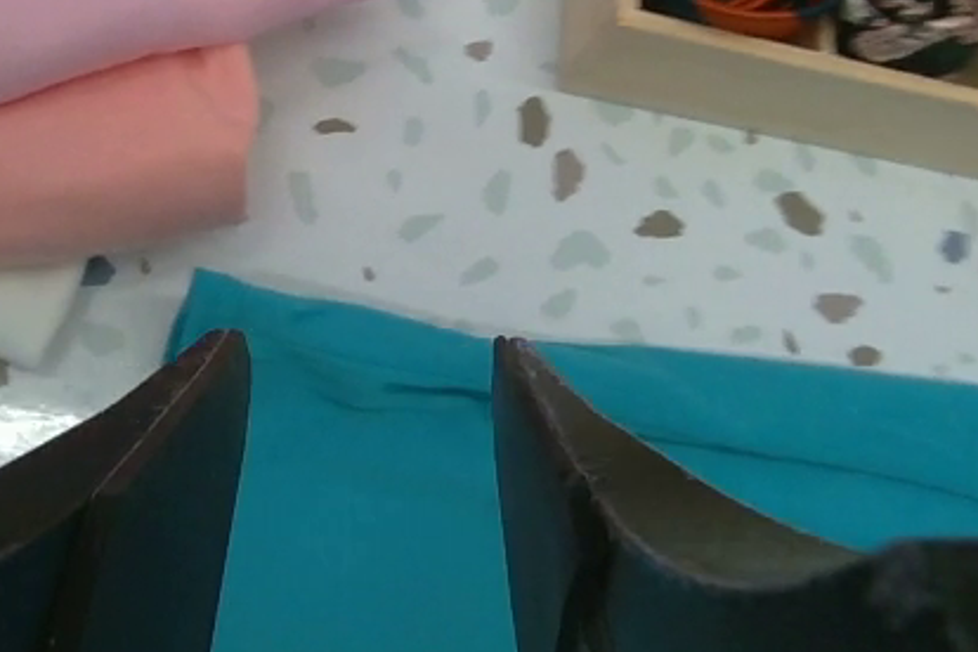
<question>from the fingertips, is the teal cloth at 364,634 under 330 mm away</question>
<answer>Yes</answer>
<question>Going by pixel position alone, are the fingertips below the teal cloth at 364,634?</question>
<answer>No</answer>
